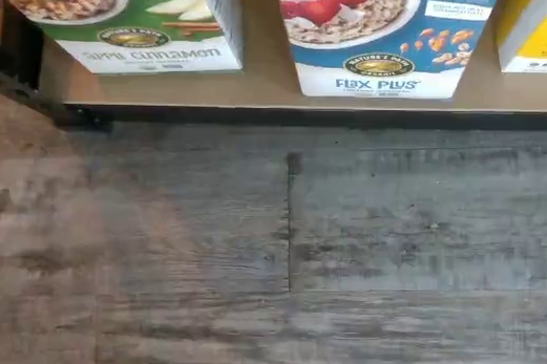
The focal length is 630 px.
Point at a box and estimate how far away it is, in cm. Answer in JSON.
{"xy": [383, 17], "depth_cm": 38.7}
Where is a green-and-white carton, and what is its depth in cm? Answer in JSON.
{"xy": [133, 4], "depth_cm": 40.5}
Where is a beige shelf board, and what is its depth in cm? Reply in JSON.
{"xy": [267, 83], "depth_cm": 53.6}
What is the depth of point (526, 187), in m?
0.599
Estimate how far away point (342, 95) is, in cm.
52.4
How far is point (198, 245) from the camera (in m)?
0.600
